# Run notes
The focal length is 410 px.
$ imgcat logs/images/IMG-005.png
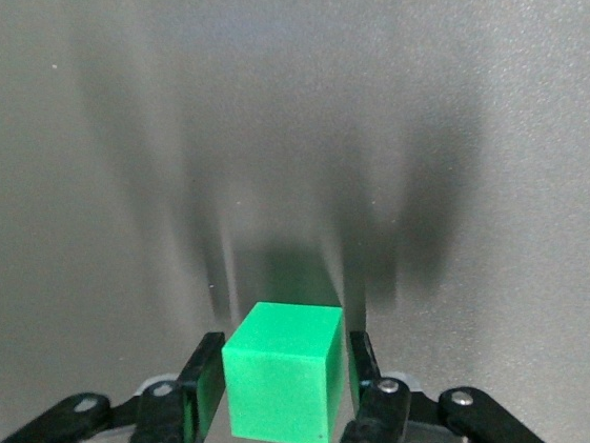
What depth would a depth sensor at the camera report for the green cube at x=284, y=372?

13.0 centimeters

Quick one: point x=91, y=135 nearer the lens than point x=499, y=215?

No

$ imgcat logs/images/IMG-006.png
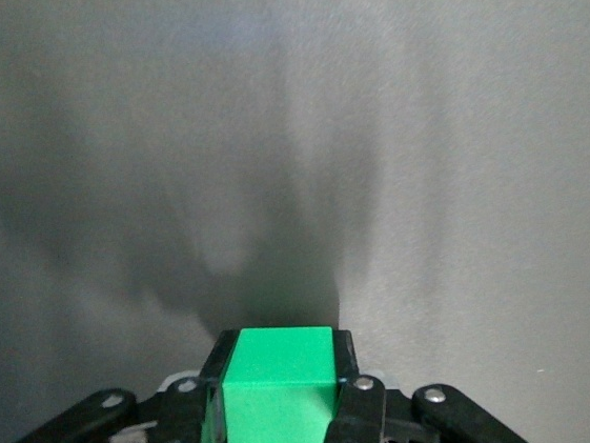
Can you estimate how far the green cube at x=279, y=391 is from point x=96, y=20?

13.4 centimeters

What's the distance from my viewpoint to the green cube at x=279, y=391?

12.8 centimeters

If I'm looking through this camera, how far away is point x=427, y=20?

13.7 centimeters

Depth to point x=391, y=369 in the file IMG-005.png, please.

15.7 centimeters

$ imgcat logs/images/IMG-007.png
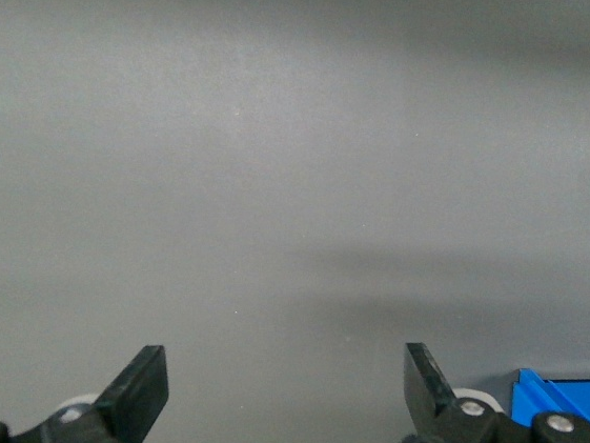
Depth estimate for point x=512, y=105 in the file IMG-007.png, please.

50.7 centimeters

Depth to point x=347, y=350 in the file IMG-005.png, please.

16.3 centimeters

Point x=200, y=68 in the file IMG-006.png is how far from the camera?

14.0 centimeters

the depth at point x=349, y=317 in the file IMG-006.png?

16.6 centimeters

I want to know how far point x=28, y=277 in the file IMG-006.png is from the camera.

15.8 centimeters

